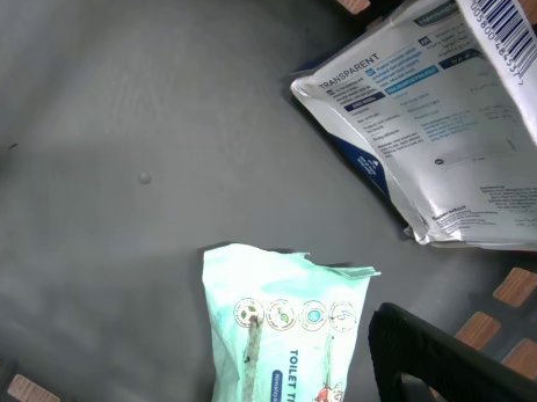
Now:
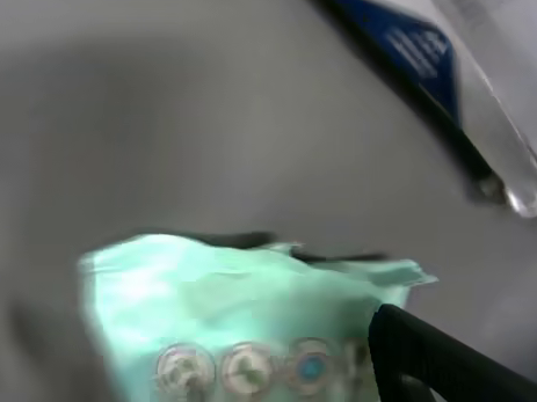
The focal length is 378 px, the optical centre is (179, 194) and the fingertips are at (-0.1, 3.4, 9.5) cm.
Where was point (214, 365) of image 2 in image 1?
[263, 310]
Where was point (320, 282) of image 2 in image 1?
[321, 273]
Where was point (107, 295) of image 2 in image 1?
[209, 273]
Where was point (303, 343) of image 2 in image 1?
[309, 302]
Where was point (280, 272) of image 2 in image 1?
[300, 266]
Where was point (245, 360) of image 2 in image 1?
[279, 309]
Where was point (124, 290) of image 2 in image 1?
[219, 270]
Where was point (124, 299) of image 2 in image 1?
[219, 275]
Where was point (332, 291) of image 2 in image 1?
[327, 278]
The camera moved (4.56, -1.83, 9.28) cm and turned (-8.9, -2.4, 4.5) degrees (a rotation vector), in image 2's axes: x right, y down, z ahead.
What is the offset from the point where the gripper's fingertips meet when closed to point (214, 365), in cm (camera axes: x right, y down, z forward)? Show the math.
Match in image 1: (263, 310)
Lens distortion: small
With the camera's turn undone = (263, 310) rotated by (8.9, 2.4, -4.5) degrees = (283, 242)
Shift in y = 242 - 365 = -123 px
Pixels from centre = 242 - 194 = 48 px
Depth = (focal length · move down - pixels from centre · move ahead) / shift = (378 · (-1.83) - 48 · 9.28) / (-123) = (-691.74 - 445.44) / (-123) = -1137.18 / (-123) = 9.2 cm
Right of the camera = (x - centre x) · depth / focal length = (214 - 179) · 9.2 / 378 = 0.9 cm
Down from the camera = (y - centre y) · depth / focal length = (365 - 194) · 9.2 / 378 = 4.2 cm
Offset = (right, down, depth) - fingertips = (0.9, 4.2, 9.2) - (-0.1, 3.4, 9.5) = (1.0, 0.8, -0.3) cm
Between the fingers? yes
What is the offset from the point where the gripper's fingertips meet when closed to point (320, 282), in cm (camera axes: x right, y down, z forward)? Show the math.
Match in image 1: (321, 273)
Lens distortion: small
With the camera's turn undone = (321, 273) rotated by (8.9, 2.4, -4.5) degrees = (340, 202)
Shift in y = 202 - 282 = -80 px
Pixels from centre = 202 - 194 = 8 px
Depth = (focal length · move down - pixels from centre · move ahead) / shift = (378 · (-1.83) - 8 · 9.28) / (-80) = (-691.74 - 74.24) / (-80) = -765.98 / (-80) = 9.6 cm
Right of the camera = (x - centre x) · depth / focal length = (320 - 179) · 9.6 / 378 = 3.6 cm
Down from the camera = (y - centre y) · depth / focal length = (282 - 194) · 9.6 / 378 = 2.2 cm
Offset = (right, down, depth) - fingertips = (3.6, 2.2, 9.6) - (-0.1, 3.4, 9.5) = (3.7, -1.2, 0.1) cm
Between the fingers? maybe
